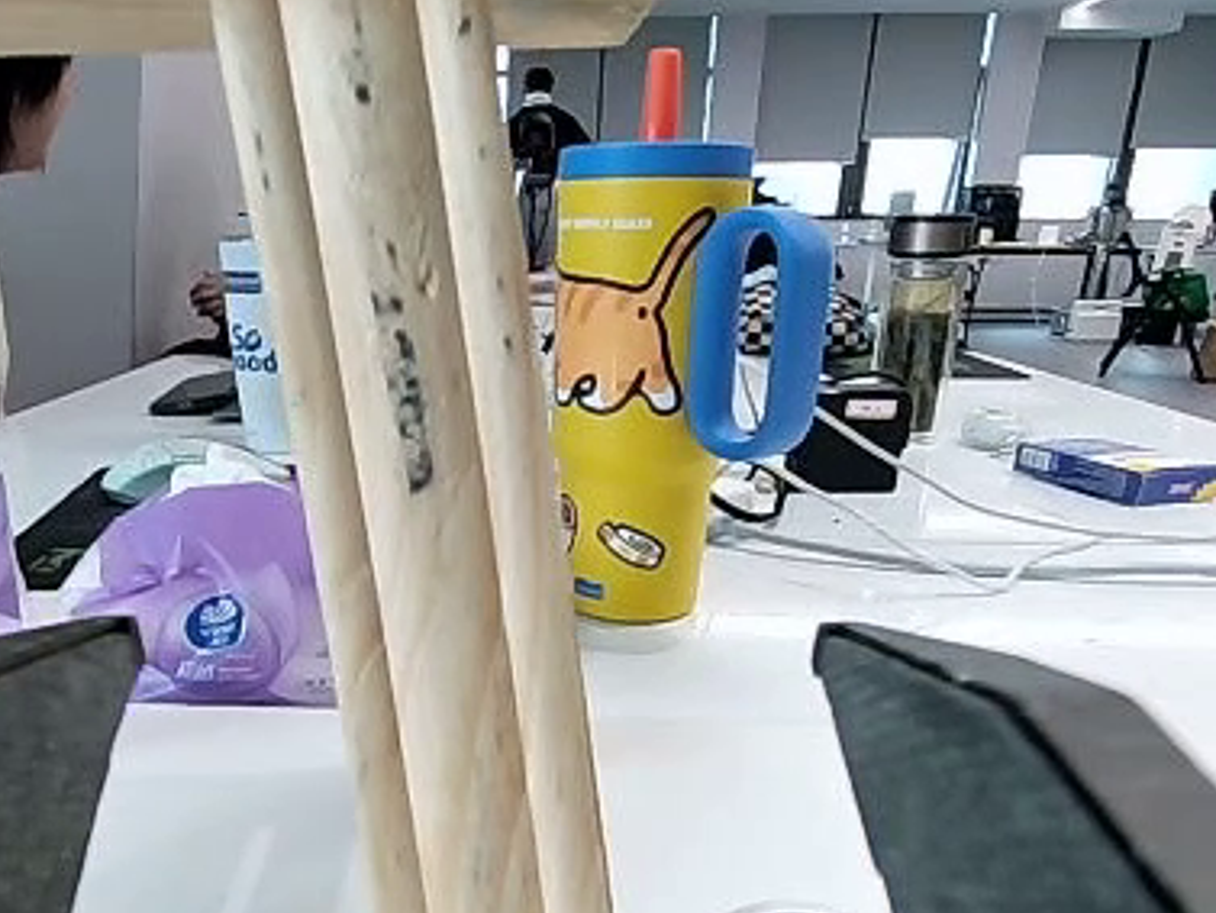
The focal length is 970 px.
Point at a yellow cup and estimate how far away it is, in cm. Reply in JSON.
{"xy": [656, 220], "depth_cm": 40.0}
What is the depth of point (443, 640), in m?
0.135
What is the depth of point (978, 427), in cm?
81.6
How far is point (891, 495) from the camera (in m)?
0.678
